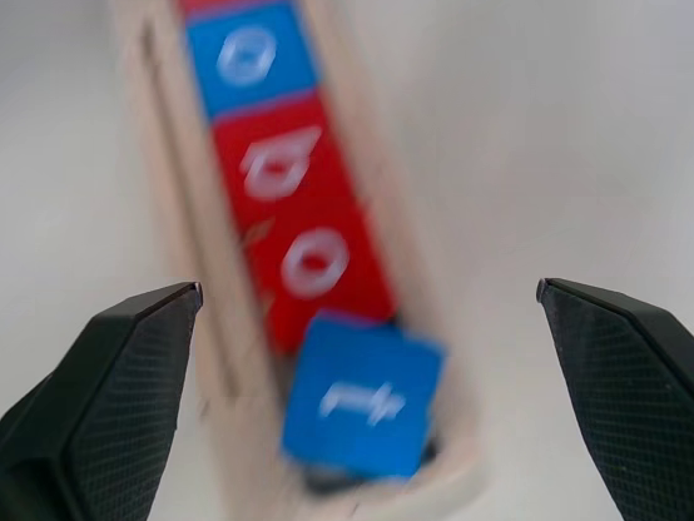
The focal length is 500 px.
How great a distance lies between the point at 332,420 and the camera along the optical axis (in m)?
0.100

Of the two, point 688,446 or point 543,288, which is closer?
point 688,446

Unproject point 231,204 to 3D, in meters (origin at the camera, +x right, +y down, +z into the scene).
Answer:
(-0.028, -0.013, 0.118)

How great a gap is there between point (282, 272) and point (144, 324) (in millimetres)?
41

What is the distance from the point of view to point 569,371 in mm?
93

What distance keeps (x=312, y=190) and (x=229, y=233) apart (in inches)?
0.88

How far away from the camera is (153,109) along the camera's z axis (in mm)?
128

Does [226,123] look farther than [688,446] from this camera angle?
Yes

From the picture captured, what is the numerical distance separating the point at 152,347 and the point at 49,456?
24mm

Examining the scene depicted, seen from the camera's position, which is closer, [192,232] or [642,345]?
[642,345]

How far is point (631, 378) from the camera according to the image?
0.234 feet

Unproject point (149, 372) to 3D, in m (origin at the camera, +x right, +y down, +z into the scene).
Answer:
(-0.031, 0.017, 0.076)

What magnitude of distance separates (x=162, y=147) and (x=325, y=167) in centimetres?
4.3

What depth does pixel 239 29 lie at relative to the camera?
129mm

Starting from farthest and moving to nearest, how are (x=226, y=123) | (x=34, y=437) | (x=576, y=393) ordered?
(x=226, y=123) > (x=576, y=393) > (x=34, y=437)

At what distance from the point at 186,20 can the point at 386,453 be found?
11.9 cm

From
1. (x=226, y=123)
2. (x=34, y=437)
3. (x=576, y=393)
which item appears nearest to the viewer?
(x=34, y=437)

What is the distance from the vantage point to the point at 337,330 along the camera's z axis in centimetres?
10.4

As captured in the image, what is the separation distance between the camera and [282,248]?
114mm

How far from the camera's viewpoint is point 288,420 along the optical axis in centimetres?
10.0

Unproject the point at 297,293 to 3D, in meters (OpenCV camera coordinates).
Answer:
(-0.011, 0.007, 0.112)

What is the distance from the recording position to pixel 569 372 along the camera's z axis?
0.093 meters

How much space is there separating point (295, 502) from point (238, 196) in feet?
0.228
